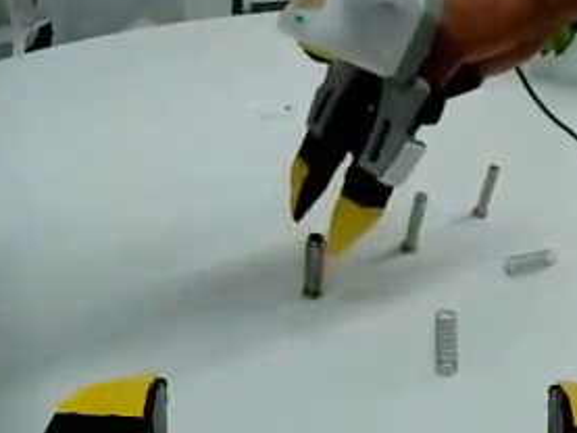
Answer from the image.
Depth estimate for the point at (x=240, y=240), please. Give it in centimeters. Answer in JSON.
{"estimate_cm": 39.6}
What is the direct line distance between the point at (x=198, y=213) and the point at (x=223, y=34)? Give it in centimeters. Answer in JSON.
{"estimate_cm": 66.2}
the point at (x=223, y=34) further from lens than the point at (x=198, y=213)
Answer in JSON.
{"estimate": true}
